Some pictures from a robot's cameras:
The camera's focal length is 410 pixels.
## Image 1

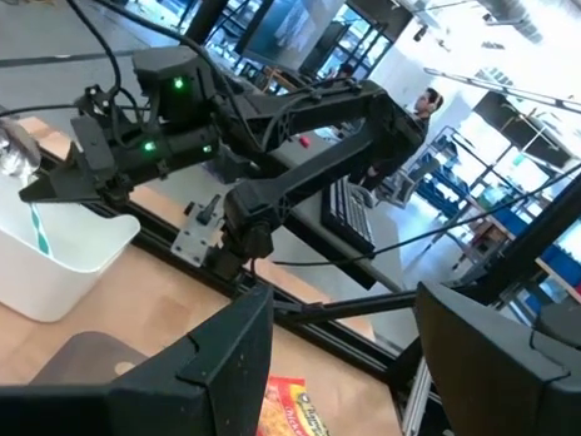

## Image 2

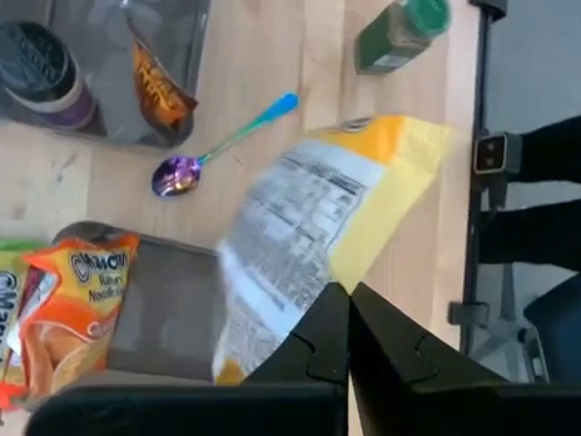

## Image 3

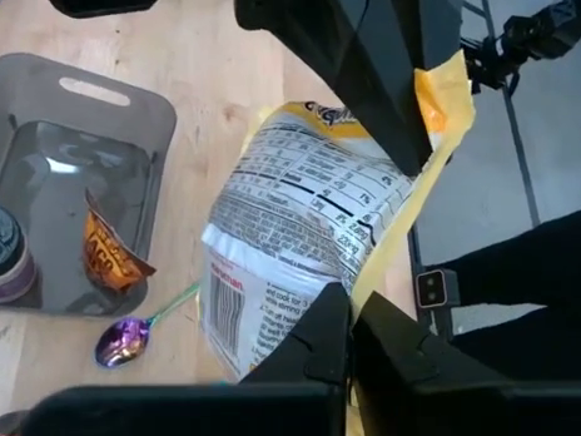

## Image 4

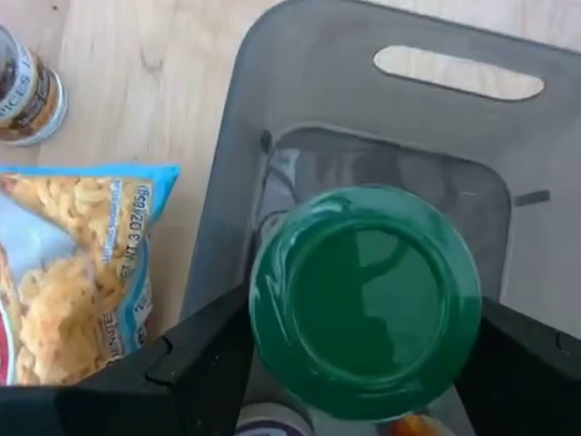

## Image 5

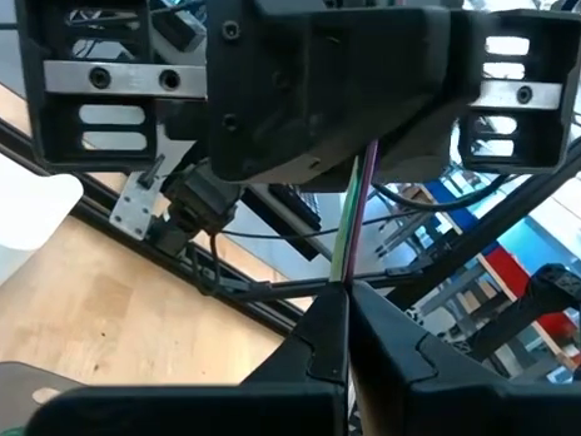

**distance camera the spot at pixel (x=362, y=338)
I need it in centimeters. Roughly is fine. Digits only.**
8

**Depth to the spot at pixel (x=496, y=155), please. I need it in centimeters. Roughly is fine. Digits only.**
15

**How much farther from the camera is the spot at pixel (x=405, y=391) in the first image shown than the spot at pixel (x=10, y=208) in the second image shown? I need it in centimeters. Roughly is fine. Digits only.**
35

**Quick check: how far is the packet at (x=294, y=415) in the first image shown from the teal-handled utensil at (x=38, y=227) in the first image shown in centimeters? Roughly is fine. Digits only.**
37

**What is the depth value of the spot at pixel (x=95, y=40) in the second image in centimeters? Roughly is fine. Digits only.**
36

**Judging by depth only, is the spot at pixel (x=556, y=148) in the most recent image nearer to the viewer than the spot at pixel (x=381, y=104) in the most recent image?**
nope

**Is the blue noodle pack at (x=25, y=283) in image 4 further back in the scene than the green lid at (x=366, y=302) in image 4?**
yep

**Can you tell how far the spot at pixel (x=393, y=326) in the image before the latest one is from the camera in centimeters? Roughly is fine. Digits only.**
7

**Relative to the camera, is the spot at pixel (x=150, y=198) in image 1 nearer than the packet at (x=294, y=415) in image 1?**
nope

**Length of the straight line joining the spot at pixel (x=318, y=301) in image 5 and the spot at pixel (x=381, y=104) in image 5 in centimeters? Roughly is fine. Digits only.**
5

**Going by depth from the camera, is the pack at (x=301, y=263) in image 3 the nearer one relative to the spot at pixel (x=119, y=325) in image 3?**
yep

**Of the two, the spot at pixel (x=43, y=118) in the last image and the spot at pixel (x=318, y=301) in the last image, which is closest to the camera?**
spot at pixel (x=318, y=301) in the last image

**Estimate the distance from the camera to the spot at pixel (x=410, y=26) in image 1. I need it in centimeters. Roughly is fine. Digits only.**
462

